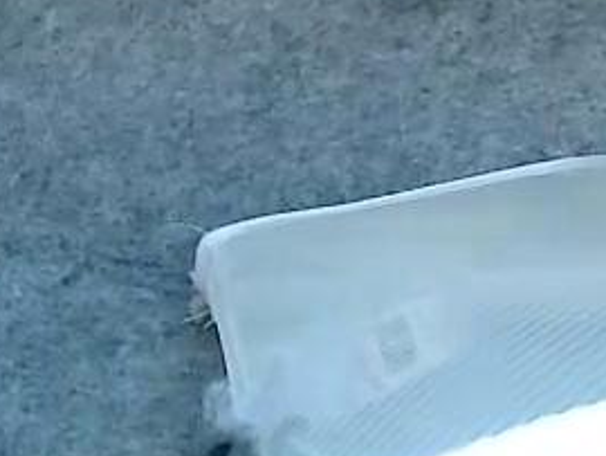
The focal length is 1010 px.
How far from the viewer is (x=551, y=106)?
1.015 ft

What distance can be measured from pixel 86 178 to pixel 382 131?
94mm

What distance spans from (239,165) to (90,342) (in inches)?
2.78

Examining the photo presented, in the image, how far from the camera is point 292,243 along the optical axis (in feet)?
0.94

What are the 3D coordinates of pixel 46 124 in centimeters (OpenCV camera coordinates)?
(-8.3, -3.3, 33.1)

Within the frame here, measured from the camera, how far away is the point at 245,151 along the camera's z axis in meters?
0.32

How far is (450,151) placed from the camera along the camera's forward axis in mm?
308

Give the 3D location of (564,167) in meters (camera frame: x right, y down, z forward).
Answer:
(0.076, -0.017, 0.298)

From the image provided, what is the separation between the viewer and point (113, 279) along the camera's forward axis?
30.6cm

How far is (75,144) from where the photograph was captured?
326 mm

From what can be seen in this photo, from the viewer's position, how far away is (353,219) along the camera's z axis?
293mm

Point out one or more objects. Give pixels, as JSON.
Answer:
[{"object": "white mesh fabric pouch", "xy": [582, 279]}]

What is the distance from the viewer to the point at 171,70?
333mm

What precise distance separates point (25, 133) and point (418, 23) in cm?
13.1
